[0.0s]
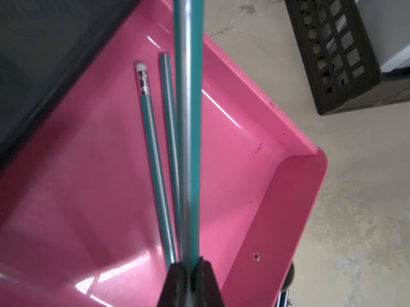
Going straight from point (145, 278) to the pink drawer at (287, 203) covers 4 inches.
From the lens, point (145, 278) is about 5 inches away.
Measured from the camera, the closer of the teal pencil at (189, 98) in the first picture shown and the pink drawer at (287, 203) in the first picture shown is the teal pencil.
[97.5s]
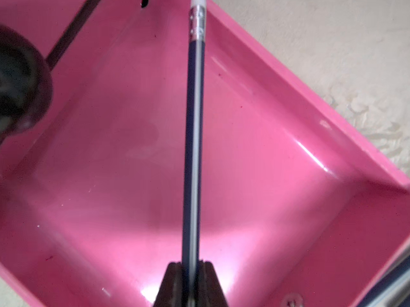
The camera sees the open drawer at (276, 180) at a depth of 6 inches.
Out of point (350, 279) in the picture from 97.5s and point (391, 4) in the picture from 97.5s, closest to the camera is point (350, 279) in the picture from 97.5s.
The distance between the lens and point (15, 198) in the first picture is 4 inches.
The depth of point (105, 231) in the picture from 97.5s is 6 inches.
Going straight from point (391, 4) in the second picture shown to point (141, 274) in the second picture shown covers 9 inches.
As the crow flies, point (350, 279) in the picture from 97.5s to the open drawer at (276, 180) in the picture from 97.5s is 2 inches.
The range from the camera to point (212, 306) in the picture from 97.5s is 3 inches.
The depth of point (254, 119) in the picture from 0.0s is 6 inches.
